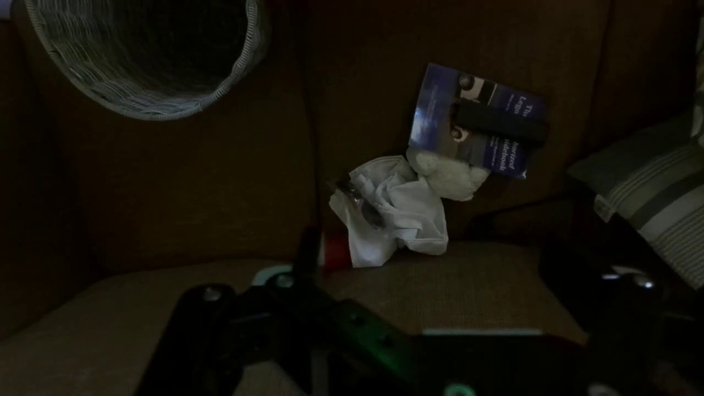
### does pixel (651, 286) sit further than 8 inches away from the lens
no

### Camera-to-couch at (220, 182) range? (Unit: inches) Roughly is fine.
about 33 inches

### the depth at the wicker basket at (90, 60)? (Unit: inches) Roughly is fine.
about 22 inches

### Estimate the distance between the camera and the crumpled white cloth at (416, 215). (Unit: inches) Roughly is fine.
about 30 inches

